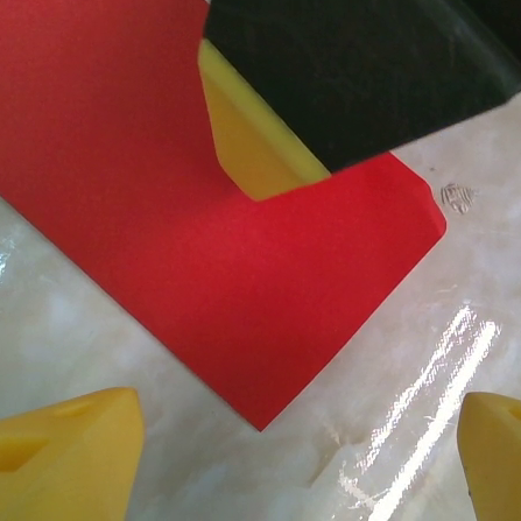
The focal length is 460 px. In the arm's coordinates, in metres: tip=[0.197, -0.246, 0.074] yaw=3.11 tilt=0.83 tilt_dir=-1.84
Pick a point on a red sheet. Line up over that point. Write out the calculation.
Red sheet: pixel (68, 100)
Going straight down, the gripper lands at: (253, 411)
Gap right in the image ≈ -0.074 m
Gap up in the image ≈ 0.109 m
Image right, in the arm's axes = (cos(yaw), sin(yaw)) = (cos(3.11), sin(3.11)) = (-1.000, 0.032)
Image up, in the arm's axes = (-sin(yaw), cos(yaw)) = (-0.032, -1.000)
Move = gap right · image right + gap up · image up = -0.074 · (-1.000, 0.032) + 0.109 · (-0.032, -1.000) = (0.071, -0.111) m
Goal = tip + move = (0.197, -0.246) + (0.071, -0.111) = (0.268, -0.357) m
Distance to move = √(0.071² + (-0.111)²) = 0.132 m
Lined up before moving (within 0.02 m)? 0.132 ≥ 0.02, so no
